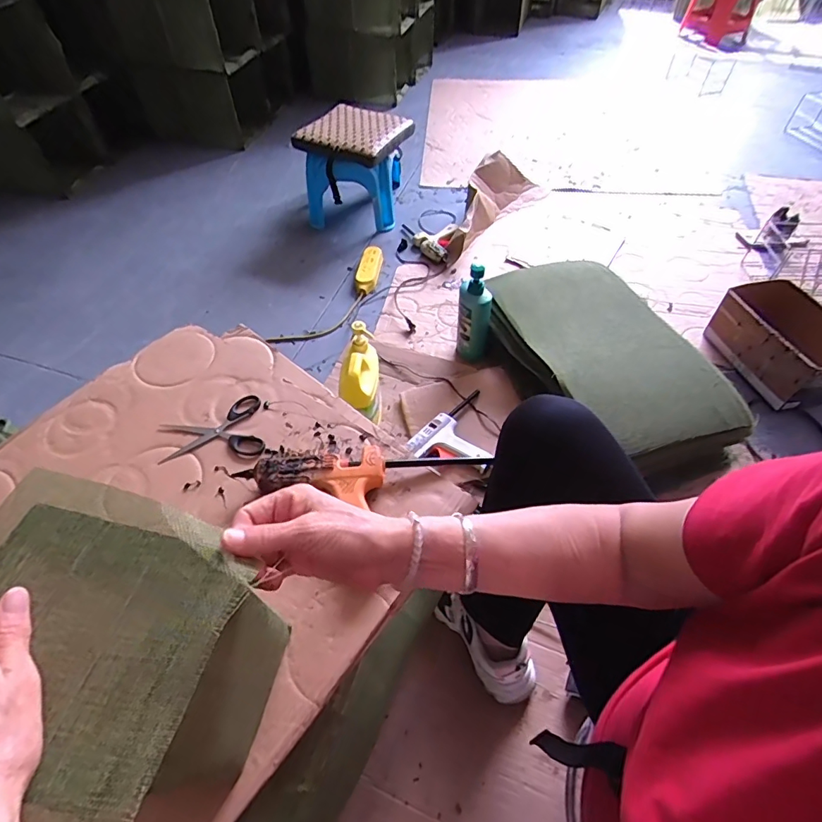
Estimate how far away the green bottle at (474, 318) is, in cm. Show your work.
Edges: (477, 263), (470, 362)
Real size across the view: about 23.3 cm
Size in the image = sqrt((477 - 470)^2 + (362 - 263)^2) = 99 px
Focal length: about 480 px
Depth = focal length * real size / size in the image = 480 * 23.3 / 99 = 113.0 cm
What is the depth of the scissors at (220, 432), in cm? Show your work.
Edges: (161, 460), (261, 454)
Real size across the view: about 14.0 cm
Size in the image = sqrt((261 - 161)^2 + (460 - 454)^2) = 100 px
Depth = focal length * real size / size in the image = 480 * 14.0 / 100 = 67.2 cm
